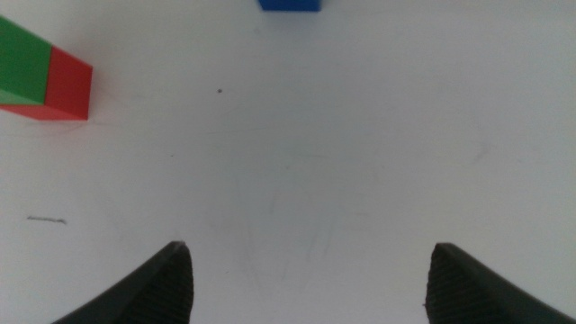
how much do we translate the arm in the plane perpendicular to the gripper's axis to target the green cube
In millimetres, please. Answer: 187 left, 49 up
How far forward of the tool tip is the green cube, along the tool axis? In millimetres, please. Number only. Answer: 185
